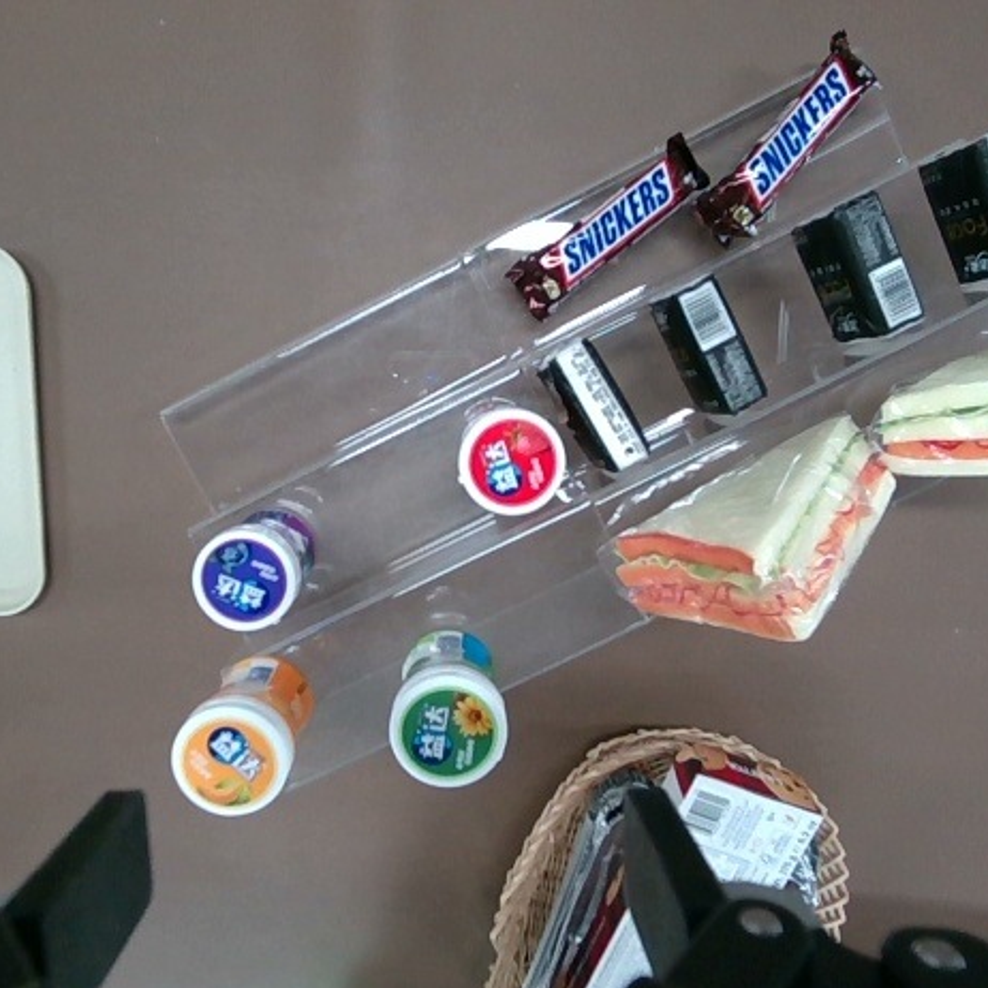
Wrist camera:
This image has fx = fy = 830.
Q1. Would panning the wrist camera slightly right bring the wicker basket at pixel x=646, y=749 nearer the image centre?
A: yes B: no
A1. A: yes

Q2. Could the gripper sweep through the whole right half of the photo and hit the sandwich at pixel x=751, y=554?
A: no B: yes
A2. B: yes

